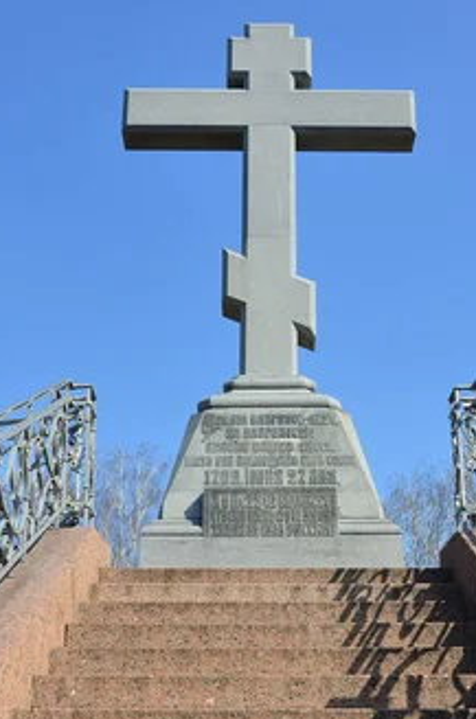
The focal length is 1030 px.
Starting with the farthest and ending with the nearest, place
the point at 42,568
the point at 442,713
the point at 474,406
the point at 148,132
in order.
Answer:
the point at 148,132 → the point at 474,406 → the point at 42,568 → the point at 442,713

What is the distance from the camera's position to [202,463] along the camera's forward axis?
8491 mm

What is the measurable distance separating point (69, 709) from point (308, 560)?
3.30 meters

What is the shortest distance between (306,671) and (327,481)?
2976 millimetres

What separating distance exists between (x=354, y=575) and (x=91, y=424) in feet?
8.73

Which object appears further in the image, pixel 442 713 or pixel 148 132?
pixel 148 132

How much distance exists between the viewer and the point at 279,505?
26.6ft

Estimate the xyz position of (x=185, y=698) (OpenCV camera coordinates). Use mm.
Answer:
(-265, 1705, 5108)

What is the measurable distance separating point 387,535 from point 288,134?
3995mm

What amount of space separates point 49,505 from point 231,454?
1.78 m

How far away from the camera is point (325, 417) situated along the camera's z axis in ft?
28.2

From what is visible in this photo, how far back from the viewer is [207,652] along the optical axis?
5516 millimetres

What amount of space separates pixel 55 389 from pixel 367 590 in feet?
9.12

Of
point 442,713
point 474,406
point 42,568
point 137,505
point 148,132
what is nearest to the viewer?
point 442,713

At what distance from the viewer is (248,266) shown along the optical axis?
9.42m

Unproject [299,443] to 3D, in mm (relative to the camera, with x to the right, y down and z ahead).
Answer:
(510, 702, 8477)

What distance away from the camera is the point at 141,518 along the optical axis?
3553 centimetres

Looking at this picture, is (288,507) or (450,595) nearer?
(450,595)

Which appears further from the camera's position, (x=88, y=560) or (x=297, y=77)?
(x=297, y=77)

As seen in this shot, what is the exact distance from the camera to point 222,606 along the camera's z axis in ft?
20.4

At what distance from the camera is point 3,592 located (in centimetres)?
568

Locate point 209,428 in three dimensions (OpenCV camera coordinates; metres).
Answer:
(-0.24, 0.58, 8.61)

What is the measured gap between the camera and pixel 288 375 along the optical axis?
906cm
